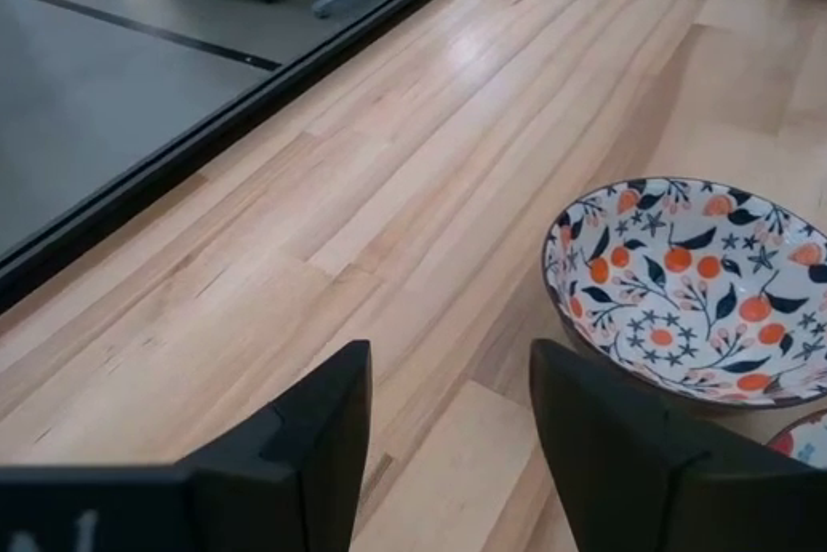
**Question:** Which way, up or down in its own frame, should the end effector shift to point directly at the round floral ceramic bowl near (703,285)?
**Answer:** down

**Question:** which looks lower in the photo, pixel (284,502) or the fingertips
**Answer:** pixel (284,502)

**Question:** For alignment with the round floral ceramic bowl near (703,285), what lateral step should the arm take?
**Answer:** right by 134 mm

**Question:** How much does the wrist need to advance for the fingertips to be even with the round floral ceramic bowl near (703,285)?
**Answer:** 139 mm

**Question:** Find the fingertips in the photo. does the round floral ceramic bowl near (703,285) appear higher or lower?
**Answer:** higher

